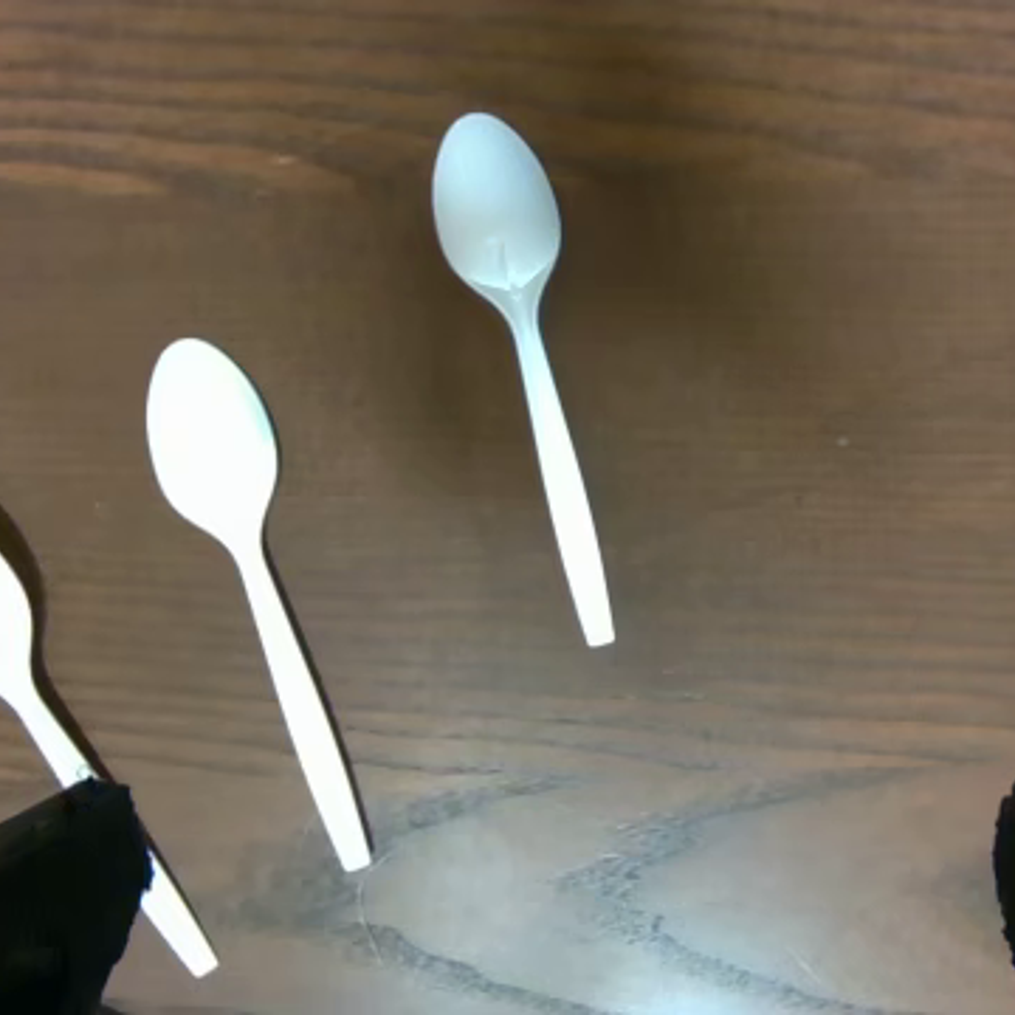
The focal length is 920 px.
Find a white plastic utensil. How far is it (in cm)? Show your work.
Pixel: (489, 184)
Edge pixels: (476, 113), (575, 611)
Apparent size = sqrt((575 - 476)**2 + (611 - 113)**2) = 508 px
True size ~ 15.7 cm
Depth = focal length * true size / apparent size = 920 * 15.7 / 508 = 28.4 cm
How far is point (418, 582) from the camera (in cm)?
27.8
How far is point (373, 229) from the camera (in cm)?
28.4
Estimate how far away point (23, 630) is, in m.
0.273
